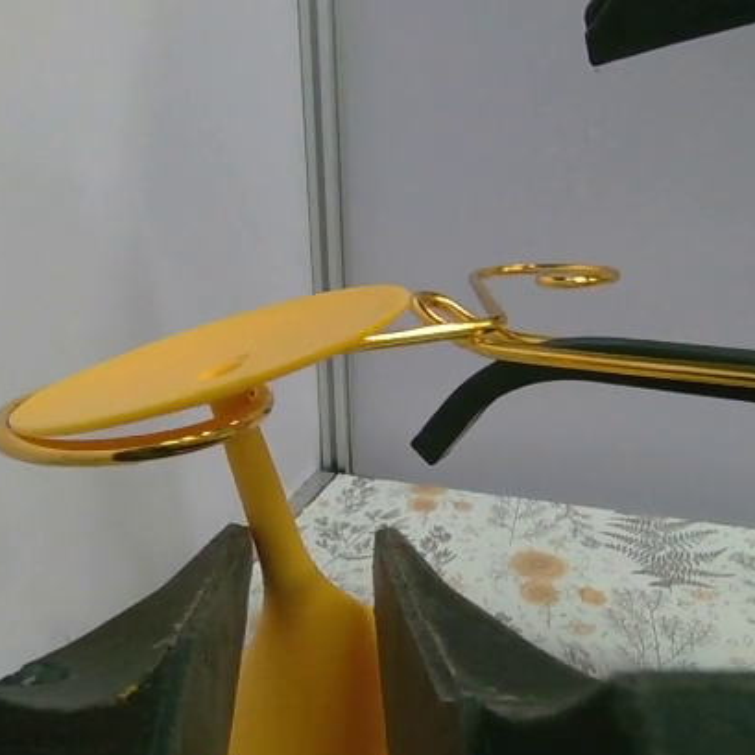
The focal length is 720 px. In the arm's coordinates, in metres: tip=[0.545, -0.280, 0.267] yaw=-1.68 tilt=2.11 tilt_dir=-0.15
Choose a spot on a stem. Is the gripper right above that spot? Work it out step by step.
Stem: at (270, 501)
Where the gripper would land: (302, 542)
Offset right in the picture ≈ -0.005 m
Offset up in the picture ≈ -0.007 m (measured in the arm's xy plane; from this camera angle, the point appears above the landing spot)
Picture right, in the arm's axes = (cos(yaw), sin(yaw)) = (cos(-1.68), sin(-1.68)) = (-0.109, -0.994)
Picture up, in the arm's axes = (-sin(yaw), cos(yaw)) = (0.994, -0.109)
Move = offset right × picture right + offset up × picture up = -0.005 × (-0.109, -0.994) + (-0.007) × (0.994, -0.109) = (-0.006, 0.006) m
Goal = tip + move = (0.545, -0.280) + (-0.006, 0.006) = (0.539, -0.274) m
Distance to move = √((-0.006)² + 0.006²) = 0.008 m
Lined up (within 0.02 m)? 0.008 < 0.02, so yes
